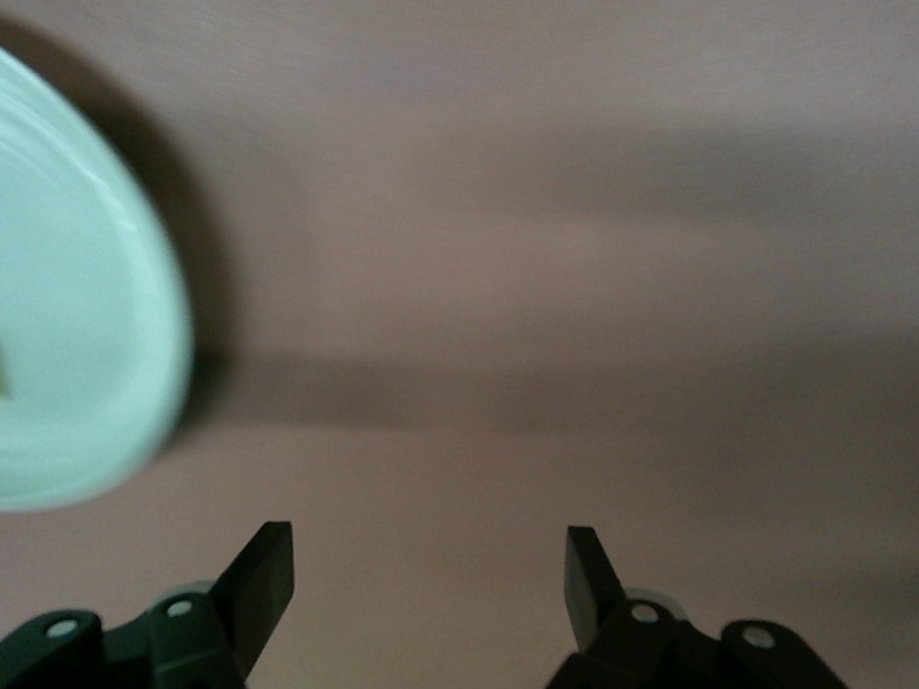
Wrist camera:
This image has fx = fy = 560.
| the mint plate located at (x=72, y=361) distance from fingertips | 7.2 inches |
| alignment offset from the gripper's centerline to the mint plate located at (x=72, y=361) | left: 6.2 inches and up: 2.0 inches |
